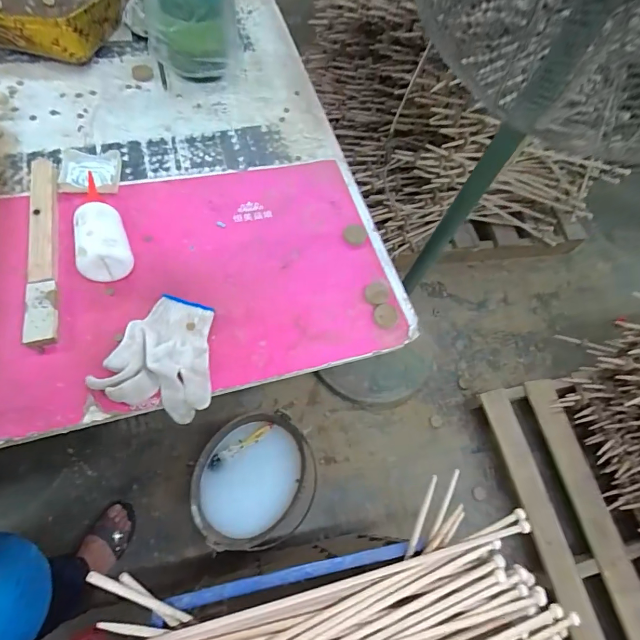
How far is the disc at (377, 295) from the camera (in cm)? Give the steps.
Edge pixels: (363, 293), (390, 293)
Actual size parallel to the image plane ~ 3.8 cm
Size in pixels = 390 - 363 = 27 px
Focal length ~ 390 px
Depth = focal length * actual size / size in pixels = 390 * 3.8 / 27 = 54.9 cm
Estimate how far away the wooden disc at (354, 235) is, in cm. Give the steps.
Edge pixels: (342, 235), (367, 235)
Actual size parallel to the image plane ~ 3.8 cm
Size in pixels = 367 - 342 = 25 px
Depth = focal length * actual size / size in pixels = 390 * 3.8 / 25 = 59.3 cm
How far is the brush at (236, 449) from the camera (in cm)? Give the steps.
Edge pixels: (207, 466), (272, 424)
Actual size parallel to the image plane ~ 18.4 cm
Size in pixels = sqrt((272 - 207)**2 + (466 - 424)**2) = 77 px
Depth = focal length * actual size / size in pixels = 390 * 18.4 / 77 = 93.2 cm
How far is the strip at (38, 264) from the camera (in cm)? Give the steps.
Edge pixels: (49, 160), (39, 346)
Actual size parallel to the image plane ~ 24.3 cm
Size in pixels = sqrt((49 - 39)**2 + (346 - 160)**2) = 186 px
Depth = focal length * actual size / size in pixels = 390 * 24.3 / 186 = 51.0 cm
